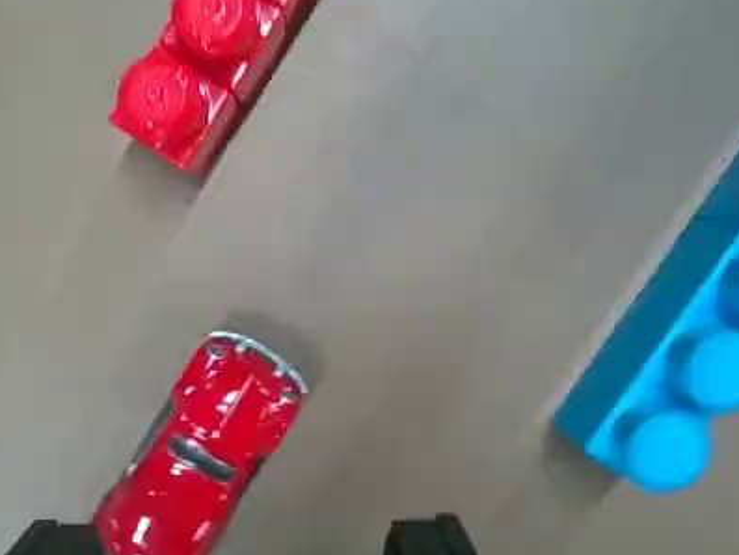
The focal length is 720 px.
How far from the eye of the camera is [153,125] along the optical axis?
22.5 cm

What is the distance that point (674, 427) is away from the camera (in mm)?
244

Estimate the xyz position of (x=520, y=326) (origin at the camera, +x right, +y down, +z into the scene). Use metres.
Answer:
(0.059, 0.020, 0.290)

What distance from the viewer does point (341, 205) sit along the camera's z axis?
28.1 cm

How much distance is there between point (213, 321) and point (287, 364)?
0.035 metres

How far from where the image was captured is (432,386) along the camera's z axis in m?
0.289

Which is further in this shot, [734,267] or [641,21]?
[641,21]

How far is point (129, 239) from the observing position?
0.901ft

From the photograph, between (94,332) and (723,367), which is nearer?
(723,367)

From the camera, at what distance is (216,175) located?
0.276m

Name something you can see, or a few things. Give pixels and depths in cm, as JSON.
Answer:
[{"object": "toy car", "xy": [203, 472], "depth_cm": 25.0}]

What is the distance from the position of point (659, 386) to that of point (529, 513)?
0.080 m

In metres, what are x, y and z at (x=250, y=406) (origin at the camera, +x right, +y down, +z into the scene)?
(-0.043, 0.046, 0.253)

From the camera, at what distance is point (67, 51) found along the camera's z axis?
0.878ft

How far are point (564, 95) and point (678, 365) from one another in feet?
0.357

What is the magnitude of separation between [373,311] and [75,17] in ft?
0.526

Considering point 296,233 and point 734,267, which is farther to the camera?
point 296,233

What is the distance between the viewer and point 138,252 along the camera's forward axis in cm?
27.5
